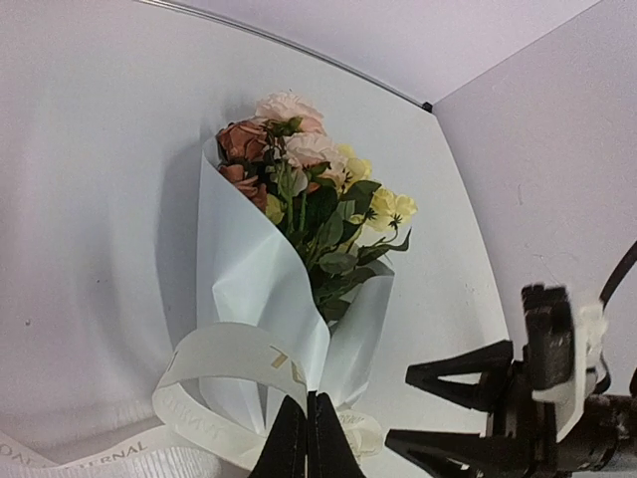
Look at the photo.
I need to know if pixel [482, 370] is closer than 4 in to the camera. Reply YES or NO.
NO

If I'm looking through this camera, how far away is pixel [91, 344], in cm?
19.3 cm

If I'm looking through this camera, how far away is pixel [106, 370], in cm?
19.3 cm

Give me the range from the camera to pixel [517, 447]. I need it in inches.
5.3 in

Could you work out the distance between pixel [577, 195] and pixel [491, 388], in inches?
22.2 in

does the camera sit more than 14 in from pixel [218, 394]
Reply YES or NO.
NO

